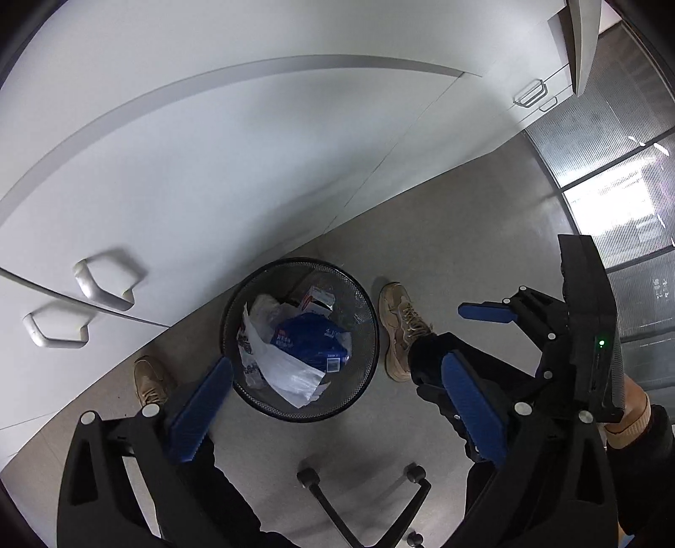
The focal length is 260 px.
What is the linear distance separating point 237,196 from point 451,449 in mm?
1027

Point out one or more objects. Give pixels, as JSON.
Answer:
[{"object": "black mesh waste bin", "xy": [366, 358]}, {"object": "blue package", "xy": [314, 342]}, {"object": "white plastic bag", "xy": [282, 371]}, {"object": "small carton", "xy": [317, 296]}]

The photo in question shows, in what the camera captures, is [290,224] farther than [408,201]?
No

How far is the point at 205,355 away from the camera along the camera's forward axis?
552 mm

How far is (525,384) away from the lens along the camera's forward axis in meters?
0.172

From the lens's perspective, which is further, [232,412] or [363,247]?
[363,247]

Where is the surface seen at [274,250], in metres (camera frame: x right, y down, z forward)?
(-0.121, -0.057, 0.500)

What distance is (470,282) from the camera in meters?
0.904

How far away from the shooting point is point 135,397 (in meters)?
0.452

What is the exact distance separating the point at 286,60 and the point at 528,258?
1532mm

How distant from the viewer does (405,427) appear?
70.4 centimetres

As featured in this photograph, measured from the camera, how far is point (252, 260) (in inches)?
17.60

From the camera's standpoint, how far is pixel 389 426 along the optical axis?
68.5 centimetres

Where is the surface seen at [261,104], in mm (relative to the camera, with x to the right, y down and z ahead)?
(-38, -88, 106)

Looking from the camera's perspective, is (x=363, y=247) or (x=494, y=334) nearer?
(x=363, y=247)

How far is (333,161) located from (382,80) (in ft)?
0.373

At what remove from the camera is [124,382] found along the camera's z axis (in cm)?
44.8

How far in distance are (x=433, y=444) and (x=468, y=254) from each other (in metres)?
0.730
